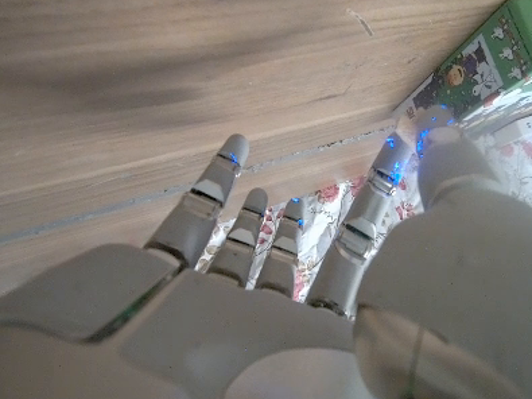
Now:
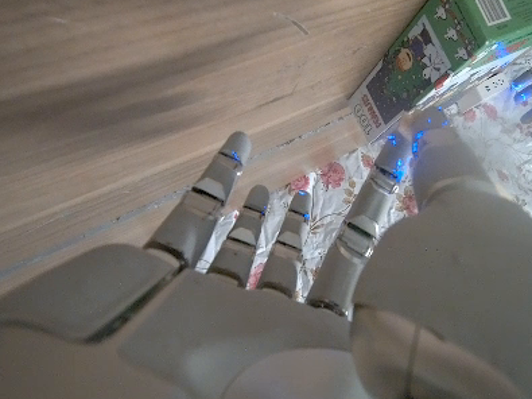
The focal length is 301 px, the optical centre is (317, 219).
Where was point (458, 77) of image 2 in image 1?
[508, 98]
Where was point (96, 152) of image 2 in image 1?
[167, 118]
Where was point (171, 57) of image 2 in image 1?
[252, 36]
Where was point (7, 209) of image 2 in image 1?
[83, 158]
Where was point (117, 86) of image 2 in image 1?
[202, 56]
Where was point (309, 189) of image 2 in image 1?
[337, 199]
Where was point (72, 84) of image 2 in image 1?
[168, 46]
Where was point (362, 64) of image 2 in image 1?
[414, 75]
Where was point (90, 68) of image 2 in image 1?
[187, 34]
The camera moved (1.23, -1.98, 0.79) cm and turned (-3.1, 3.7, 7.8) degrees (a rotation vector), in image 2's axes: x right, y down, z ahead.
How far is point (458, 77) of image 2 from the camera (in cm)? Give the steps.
Match in image 1: (508, 98)
Lens distortion: small, but non-square pixels can throw off triangulation
Estimated depth ≈ 25.4 cm
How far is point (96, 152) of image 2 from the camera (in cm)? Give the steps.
Match in image 1: (167, 118)
Lens distortion: small, but non-square pixels can throw off triangulation
Estimated depth ≈ 17.5 cm
